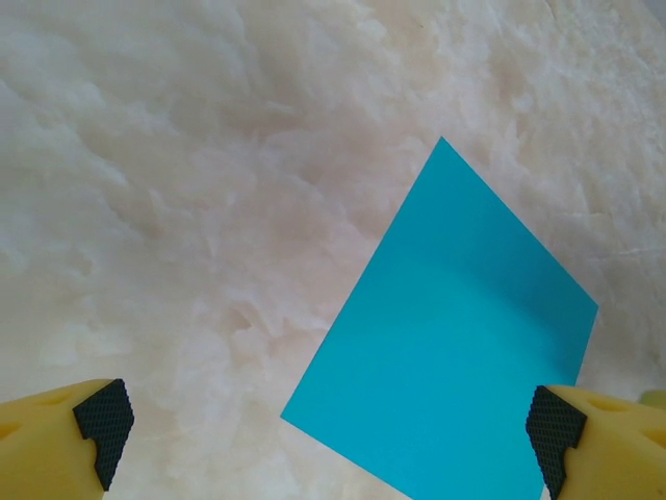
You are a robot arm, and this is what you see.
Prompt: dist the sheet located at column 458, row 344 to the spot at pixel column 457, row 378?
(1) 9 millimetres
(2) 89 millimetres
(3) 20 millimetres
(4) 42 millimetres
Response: (3) 20 millimetres

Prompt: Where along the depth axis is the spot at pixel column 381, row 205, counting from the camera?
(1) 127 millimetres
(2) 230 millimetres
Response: (2) 230 millimetres

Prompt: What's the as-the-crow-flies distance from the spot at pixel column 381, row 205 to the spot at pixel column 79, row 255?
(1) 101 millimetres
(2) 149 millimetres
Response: (2) 149 millimetres

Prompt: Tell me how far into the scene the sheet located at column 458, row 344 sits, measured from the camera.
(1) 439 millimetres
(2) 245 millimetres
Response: (2) 245 millimetres

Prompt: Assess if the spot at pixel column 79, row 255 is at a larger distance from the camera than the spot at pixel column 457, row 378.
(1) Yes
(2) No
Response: (2) No

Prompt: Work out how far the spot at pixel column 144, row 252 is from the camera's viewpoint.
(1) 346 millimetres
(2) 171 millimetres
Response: (2) 171 millimetres

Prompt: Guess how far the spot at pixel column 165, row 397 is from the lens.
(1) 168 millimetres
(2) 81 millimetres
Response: (1) 168 millimetres

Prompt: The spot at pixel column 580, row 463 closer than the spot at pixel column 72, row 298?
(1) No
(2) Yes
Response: (2) Yes

